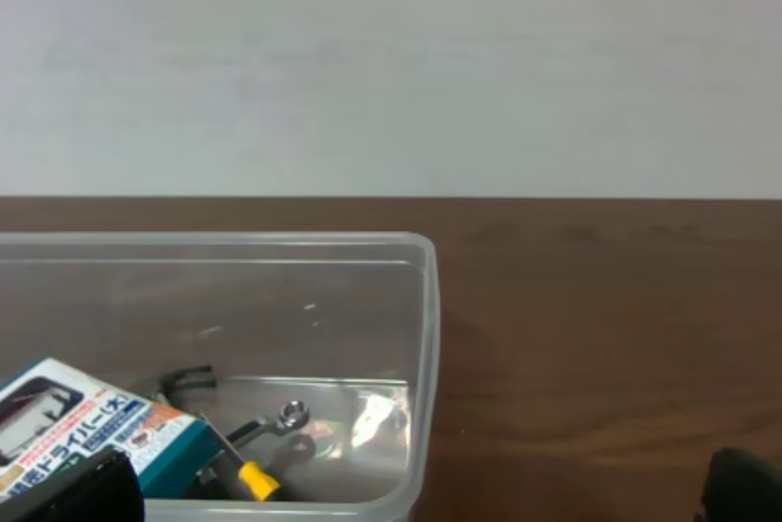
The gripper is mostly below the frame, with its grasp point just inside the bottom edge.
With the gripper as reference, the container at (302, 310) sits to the left.
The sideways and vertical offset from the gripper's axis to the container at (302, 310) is 7 centimeters to the left and 9 centimeters down.
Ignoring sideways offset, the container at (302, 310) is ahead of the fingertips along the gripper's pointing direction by 25 centimeters.
